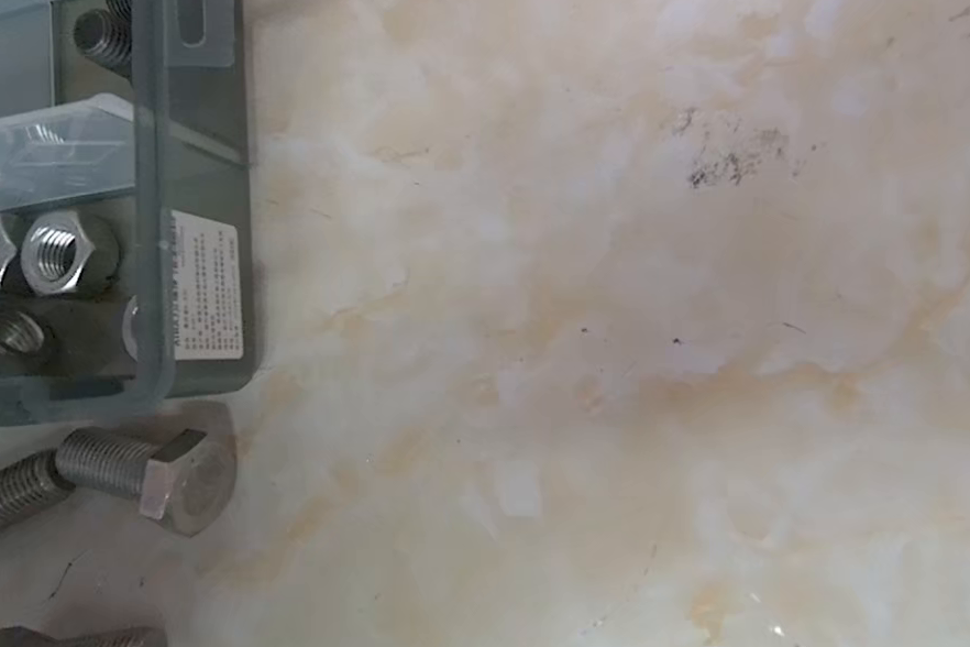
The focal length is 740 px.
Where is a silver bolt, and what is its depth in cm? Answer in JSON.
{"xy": [179, 479], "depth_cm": 19.9}
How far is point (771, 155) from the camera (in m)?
0.197
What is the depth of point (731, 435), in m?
0.191
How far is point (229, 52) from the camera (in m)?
0.190
